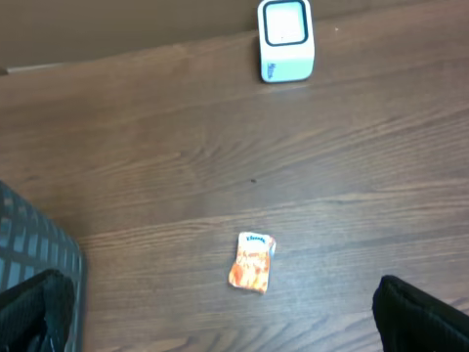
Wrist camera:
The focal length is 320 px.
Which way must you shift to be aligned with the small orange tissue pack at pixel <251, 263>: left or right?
right
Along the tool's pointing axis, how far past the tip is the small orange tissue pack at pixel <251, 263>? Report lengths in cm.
25.9 cm
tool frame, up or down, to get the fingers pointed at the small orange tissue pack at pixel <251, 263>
down
